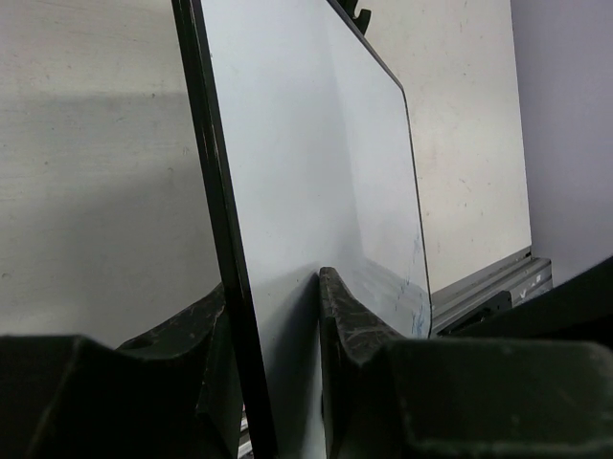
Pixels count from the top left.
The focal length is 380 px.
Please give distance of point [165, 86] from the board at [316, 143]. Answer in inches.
7.0 in.
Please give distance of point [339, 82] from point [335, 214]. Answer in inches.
3.0 in.
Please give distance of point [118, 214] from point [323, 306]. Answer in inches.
8.2 in.
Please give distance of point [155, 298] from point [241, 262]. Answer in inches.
7.9 in.
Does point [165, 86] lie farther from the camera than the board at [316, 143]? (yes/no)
Yes.
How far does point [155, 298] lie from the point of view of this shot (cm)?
27.6 cm.
